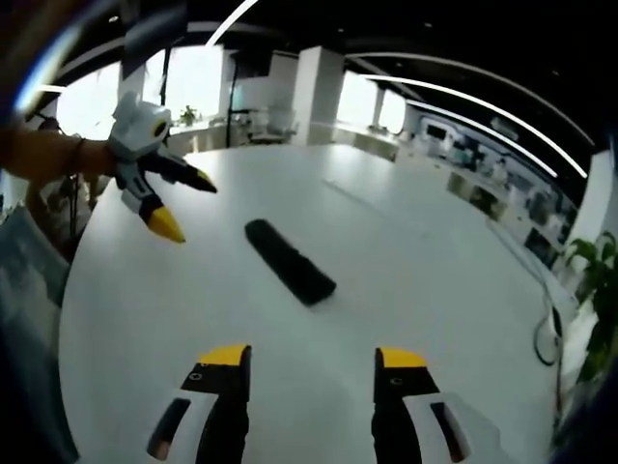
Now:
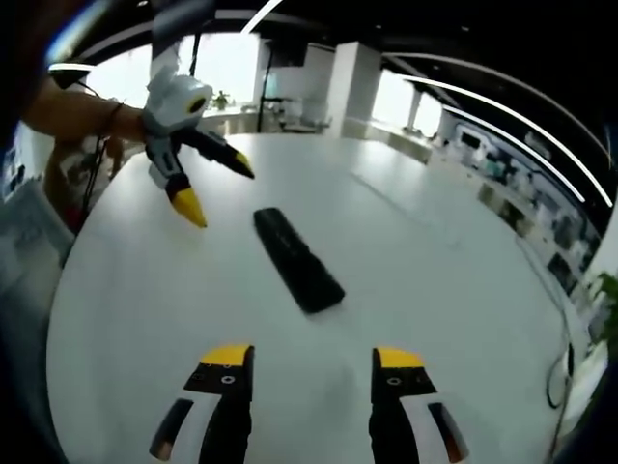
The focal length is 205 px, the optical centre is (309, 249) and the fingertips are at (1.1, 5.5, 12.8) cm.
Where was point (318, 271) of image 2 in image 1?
[309, 269]
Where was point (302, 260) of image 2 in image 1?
[294, 261]
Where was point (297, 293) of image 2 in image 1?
[294, 288]
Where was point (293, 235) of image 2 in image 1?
[282, 241]
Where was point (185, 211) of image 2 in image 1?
[162, 229]
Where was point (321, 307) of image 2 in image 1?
[317, 299]
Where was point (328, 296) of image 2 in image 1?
[322, 289]
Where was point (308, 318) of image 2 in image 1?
[307, 310]
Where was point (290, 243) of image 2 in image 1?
[280, 248]
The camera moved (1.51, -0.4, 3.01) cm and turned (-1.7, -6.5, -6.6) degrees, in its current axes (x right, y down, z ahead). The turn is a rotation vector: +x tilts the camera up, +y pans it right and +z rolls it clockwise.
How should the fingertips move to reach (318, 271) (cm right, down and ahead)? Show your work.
In image 1: (309, 269)
Lens distortion: too large to triangulate
Depth by eye ≈ 19.0 cm
Right of the camera = (x - centre x) × depth / focal length = (318 - 309) × 19.0 / 205 = 0.8 cm
Down from the camera = (y - centre y) × depth / focal length = (271 - 249) × 19.0 / 205 = 2.0 cm
Offset = (right, down, depth) - fingertips = (0.8, 2.0, 19.0) - (1.1, 5.5, 12.8) = (-0.3, -3.5, 6.2) cm
Between the fingers? no
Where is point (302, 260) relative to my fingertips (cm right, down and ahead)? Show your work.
In image 1: (294, 261)
Lens distortion: small
Corrected for the turn = (294, 261) rotated by (1.7, 6.5, 6.6) degrees = (316, 254)
Parallax in x = 316 - 302 = 14 px
Pixels from centre = 316 - 309 = 7 px
Depth = (focal length × move right - pixels from centre × move ahead) / parallax = (205 × 1.51 - 7 × 3.01) / 14 = (309.55 - 21.07) / 14 = 288.48 / 14 = 20.6 cm
Right of the camera = (x - centre x) × depth / focal length = (302 - 309) × 20.6 / 205 = -0.7 cm
Down from the camera = (y - centre y) × depth / focal length = (260 - 249) × 20.6 / 205 = 1.1 cm
Offset = (right, down, depth) - fingertips = (-0.7, 1.1, 20.6) - (1.1, 5.5, 12.8) = (-1.8, -4.4, 7.8) cm
Between the fingers? no
